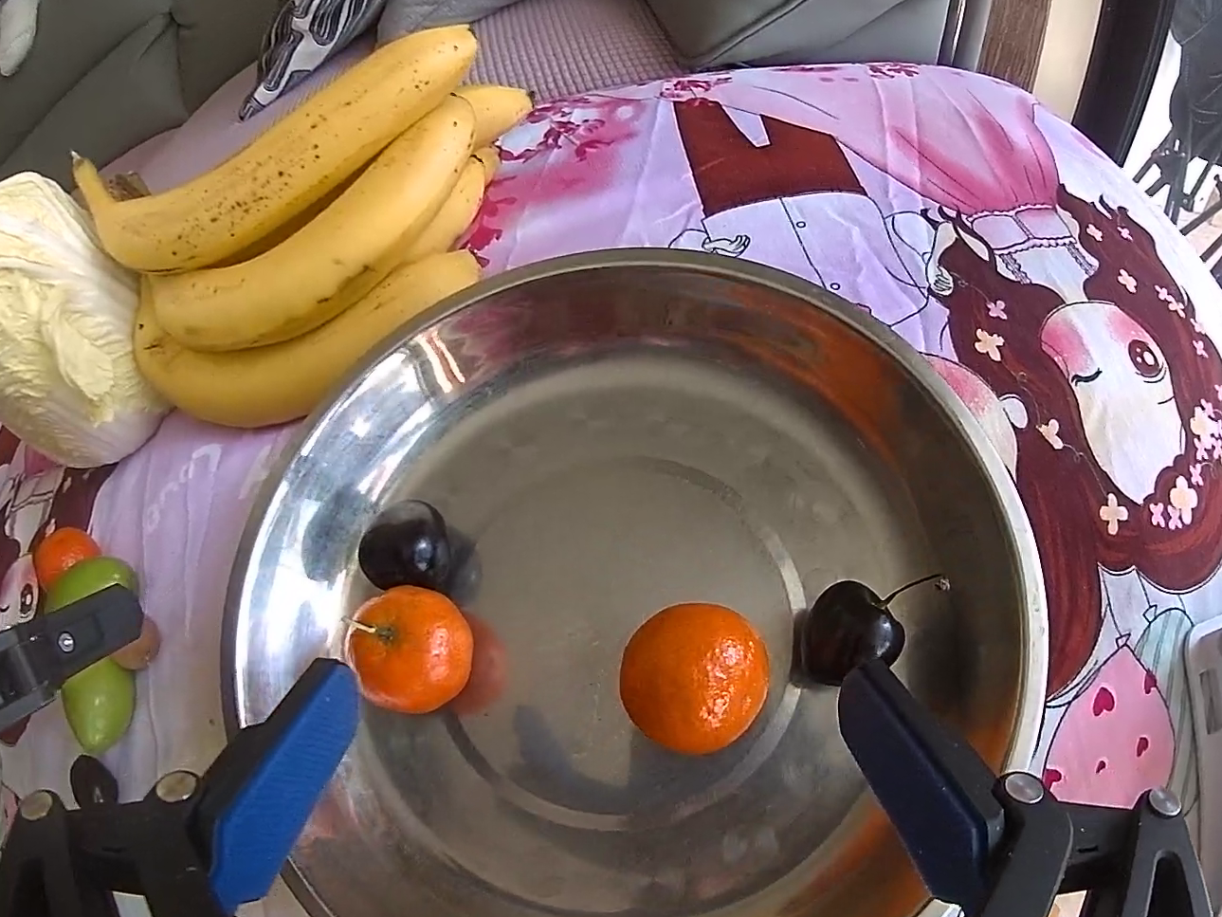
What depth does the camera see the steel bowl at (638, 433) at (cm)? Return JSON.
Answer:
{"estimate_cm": 19.2}
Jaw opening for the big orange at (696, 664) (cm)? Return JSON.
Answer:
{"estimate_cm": 3.7}
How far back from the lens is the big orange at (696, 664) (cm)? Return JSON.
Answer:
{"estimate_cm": 13.0}
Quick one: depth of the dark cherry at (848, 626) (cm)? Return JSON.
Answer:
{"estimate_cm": 13.4}
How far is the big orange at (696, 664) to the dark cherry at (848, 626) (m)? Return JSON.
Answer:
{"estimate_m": 0.041}
